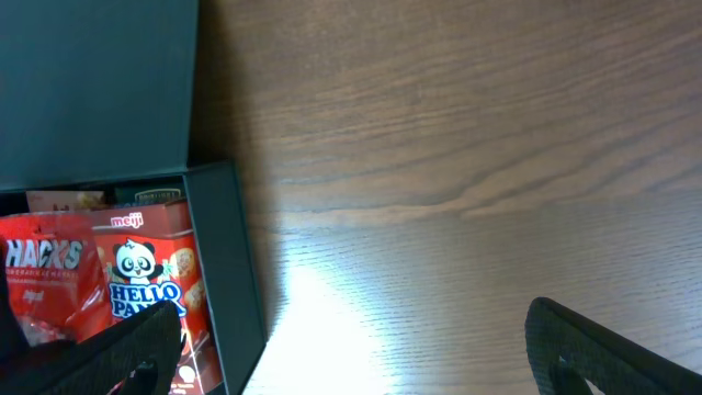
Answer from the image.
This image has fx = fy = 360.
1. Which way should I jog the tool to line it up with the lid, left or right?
left
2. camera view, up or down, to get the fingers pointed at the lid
up
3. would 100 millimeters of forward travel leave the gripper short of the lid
yes
